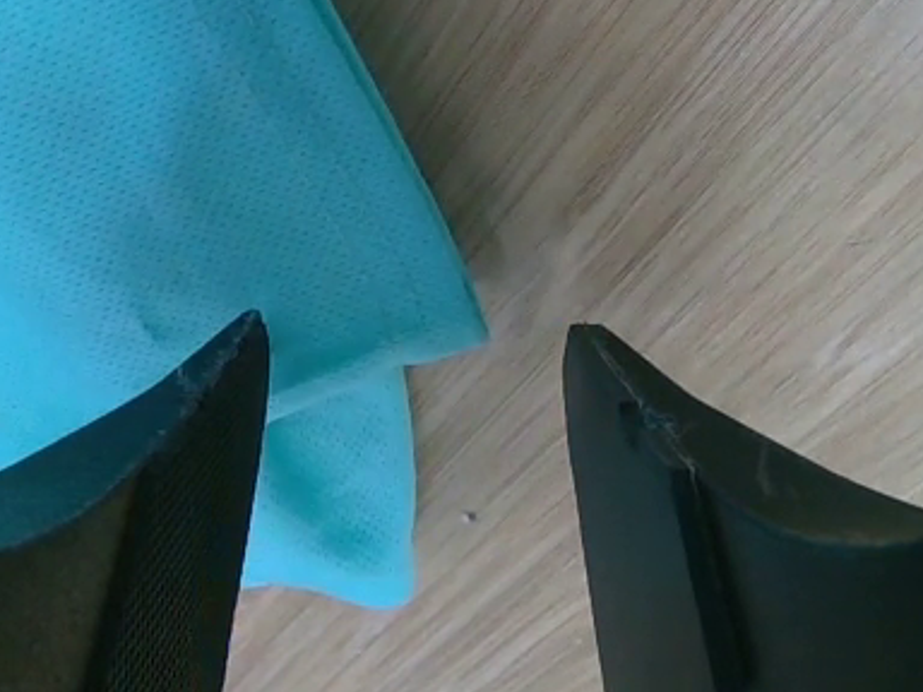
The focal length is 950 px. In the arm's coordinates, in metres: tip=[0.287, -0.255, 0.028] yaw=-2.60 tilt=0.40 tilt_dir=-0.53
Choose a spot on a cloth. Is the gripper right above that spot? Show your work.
Cloth: pixel (27, 109)
Going straight down, the gripper lands at: (423, 335)
Error right in the image ≈ -0.056 m
Error up in the image ≈ 0.036 m
Image right, in the arm's axes = (cos(yaw), sin(yaw)) = (cos(-2.60), sin(-2.60)) = (-0.857, -0.516)
Image up, in the arm's axes = (-sin(yaw), cos(yaw)) = (0.516, -0.857)
Move = error right · image right + error up · image up = -0.056 · (-0.857, -0.516) + 0.036 · (0.516, -0.857) = (0.067, -0.002) m
Target = tip + move = (0.287, -0.255) + (0.067, -0.002) = (0.354, -0.257) m
Distance to move = √(0.067² + (-0.002)²) = 0.067 m
Lined up (within 0.02 m)? 0.067 ≥ 0.02, so no
